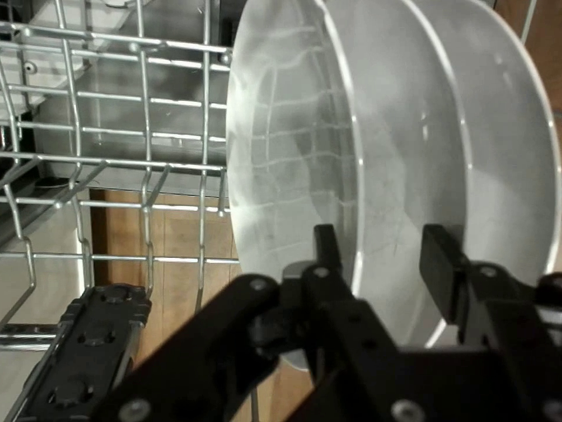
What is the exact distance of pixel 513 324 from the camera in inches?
3.66

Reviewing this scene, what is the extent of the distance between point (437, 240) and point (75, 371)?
0.232 m

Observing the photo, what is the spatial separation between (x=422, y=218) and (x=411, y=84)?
0.052m

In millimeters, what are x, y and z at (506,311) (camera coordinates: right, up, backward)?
(53, -23, -97)

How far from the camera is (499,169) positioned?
16.0 cm

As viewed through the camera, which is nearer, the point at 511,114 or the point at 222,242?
the point at 511,114

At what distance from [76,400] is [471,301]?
8.87 inches

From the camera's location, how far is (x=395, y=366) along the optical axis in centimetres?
7.9

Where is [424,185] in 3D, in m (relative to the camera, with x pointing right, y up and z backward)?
(0.056, 0.010, -0.164)

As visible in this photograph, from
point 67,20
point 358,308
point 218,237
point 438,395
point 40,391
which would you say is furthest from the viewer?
point 218,237

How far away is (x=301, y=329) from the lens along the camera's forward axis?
12.0cm

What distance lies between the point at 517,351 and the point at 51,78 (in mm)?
341

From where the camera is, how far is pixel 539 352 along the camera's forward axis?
83mm

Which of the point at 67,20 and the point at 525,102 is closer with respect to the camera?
the point at 525,102

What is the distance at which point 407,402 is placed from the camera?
7.0cm

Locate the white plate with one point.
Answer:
(290,146)

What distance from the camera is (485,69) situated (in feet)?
0.529

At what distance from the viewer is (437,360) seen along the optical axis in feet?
0.300
